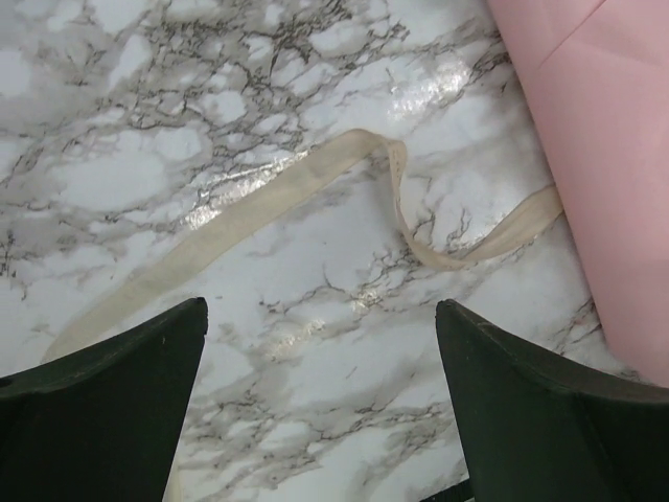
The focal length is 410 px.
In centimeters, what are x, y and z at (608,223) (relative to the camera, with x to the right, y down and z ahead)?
(17.9, -2.2, 26.8)

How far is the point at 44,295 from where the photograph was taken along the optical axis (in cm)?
30.3

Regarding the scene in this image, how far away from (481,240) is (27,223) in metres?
0.336

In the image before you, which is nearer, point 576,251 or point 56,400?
point 56,400

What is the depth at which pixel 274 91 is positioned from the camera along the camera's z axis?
287mm

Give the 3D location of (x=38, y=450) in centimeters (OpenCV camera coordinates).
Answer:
(-4.9, 3.2, 6.6)

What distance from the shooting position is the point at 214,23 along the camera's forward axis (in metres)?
0.277

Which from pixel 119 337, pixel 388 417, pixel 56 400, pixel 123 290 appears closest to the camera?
pixel 56 400

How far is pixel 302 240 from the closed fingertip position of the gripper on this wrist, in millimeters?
162

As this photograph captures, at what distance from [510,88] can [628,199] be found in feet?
0.364

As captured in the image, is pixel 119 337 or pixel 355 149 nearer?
pixel 119 337

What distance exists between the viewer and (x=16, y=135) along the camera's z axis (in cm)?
28.3

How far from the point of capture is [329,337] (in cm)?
32.1

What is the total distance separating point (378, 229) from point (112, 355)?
0.235 metres

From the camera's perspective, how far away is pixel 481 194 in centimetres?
30.7

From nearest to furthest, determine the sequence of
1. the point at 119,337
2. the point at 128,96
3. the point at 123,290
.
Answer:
the point at 119,337, the point at 128,96, the point at 123,290

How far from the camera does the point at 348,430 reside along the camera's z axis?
1.105ft

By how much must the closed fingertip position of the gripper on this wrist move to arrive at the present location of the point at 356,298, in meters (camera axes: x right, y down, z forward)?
(0.022, 0.014, 0.168)

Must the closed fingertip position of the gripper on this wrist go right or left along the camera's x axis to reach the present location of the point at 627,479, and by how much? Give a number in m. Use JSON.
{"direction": "right", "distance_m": 0.047}

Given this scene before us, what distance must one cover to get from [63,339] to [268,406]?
165mm

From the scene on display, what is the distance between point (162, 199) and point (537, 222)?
0.282 m

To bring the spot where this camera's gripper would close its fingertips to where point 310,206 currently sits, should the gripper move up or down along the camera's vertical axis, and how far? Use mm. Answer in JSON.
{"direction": "up", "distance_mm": 55}

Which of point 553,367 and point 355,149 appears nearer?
point 553,367

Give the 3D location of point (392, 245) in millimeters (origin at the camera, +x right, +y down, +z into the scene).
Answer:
(42, -8, 311)

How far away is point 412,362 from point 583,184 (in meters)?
0.178

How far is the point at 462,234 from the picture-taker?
312 millimetres

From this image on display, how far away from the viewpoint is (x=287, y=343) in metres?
0.320
